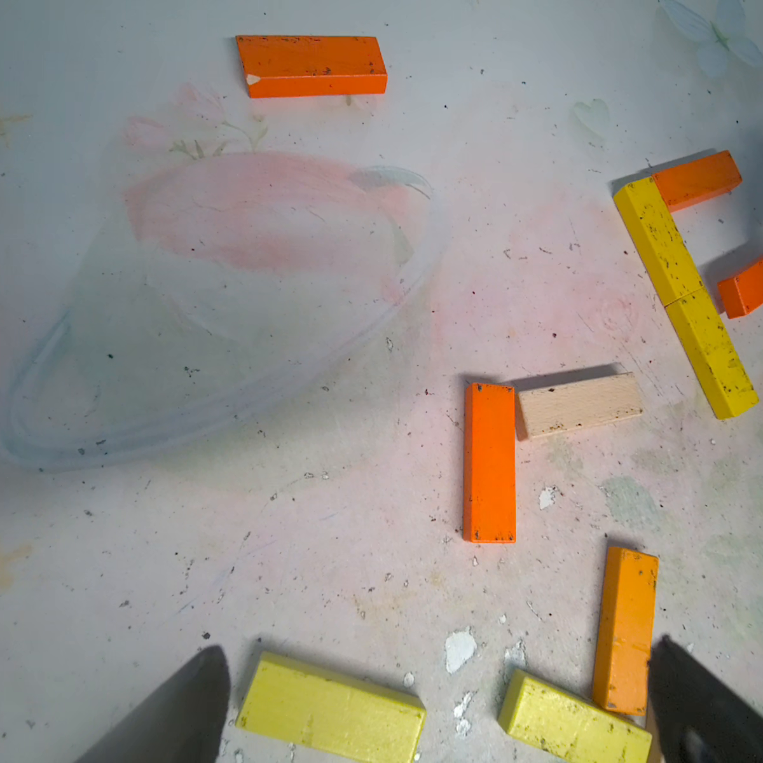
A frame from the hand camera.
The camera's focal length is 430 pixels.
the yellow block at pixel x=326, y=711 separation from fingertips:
15.7 centimetres
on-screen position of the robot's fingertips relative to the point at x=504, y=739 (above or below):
Above
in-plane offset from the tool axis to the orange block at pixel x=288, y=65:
Left: 9.3 centimetres, then up: 14.3 centimetres
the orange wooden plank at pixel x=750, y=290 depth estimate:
31.7 centimetres
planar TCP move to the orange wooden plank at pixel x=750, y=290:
Right: 23.0 centimetres, then up: 1.5 centimetres
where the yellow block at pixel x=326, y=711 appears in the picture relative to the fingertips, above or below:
Below
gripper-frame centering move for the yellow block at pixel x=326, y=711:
Left: 5.6 centimetres, then down: 13.4 centimetres
